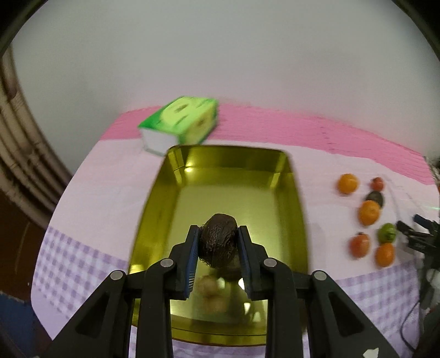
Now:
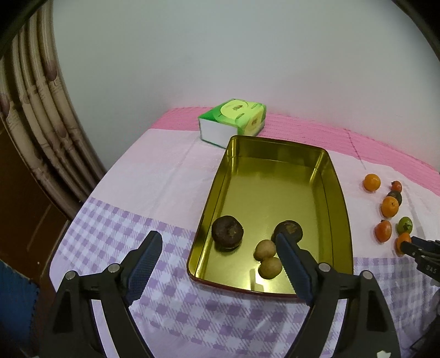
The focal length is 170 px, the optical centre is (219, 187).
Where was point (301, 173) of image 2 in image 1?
[260, 179]
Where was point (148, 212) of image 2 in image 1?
[95, 242]
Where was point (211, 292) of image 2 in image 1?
hidden
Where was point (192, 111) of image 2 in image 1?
[142, 114]
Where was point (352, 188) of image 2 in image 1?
[324, 192]
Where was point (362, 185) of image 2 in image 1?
[337, 187]
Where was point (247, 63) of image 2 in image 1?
[197, 53]
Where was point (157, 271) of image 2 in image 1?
hidden
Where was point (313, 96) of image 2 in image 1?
[276, 82]
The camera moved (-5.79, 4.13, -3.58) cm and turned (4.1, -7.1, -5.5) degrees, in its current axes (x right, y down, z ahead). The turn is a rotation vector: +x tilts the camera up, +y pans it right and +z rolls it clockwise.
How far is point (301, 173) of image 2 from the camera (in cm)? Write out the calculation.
In image 1: (260, 179)
Lens distortion: too large to triangulate
Estimated depth ≈ 28.1 cm
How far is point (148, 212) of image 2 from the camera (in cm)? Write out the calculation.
In image 1: (95, 242)
Lens distortion: too large to triangulate
Estimated depth ≈ 24.7 cm
